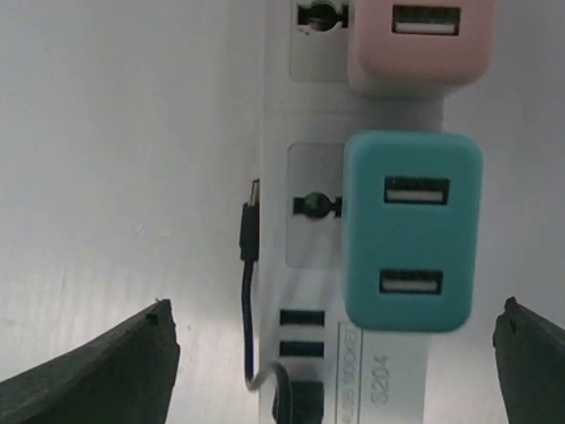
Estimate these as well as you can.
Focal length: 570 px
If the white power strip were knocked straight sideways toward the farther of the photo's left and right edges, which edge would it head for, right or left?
Left

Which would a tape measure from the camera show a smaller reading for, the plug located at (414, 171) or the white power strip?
The plug

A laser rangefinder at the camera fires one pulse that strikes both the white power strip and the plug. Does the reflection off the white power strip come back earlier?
No

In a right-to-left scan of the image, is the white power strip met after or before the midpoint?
Before

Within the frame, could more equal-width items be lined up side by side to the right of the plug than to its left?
No

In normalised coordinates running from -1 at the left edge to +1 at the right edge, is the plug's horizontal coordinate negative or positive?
Positive

